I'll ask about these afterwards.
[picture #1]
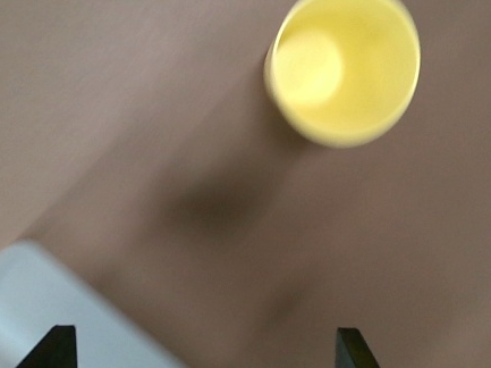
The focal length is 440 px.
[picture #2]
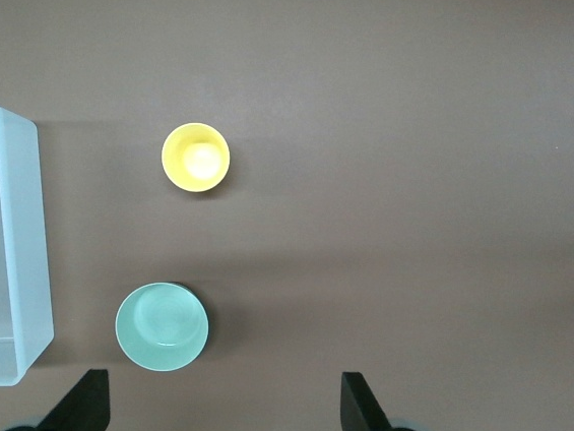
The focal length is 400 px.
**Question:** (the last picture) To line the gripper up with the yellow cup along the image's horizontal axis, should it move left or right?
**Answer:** left

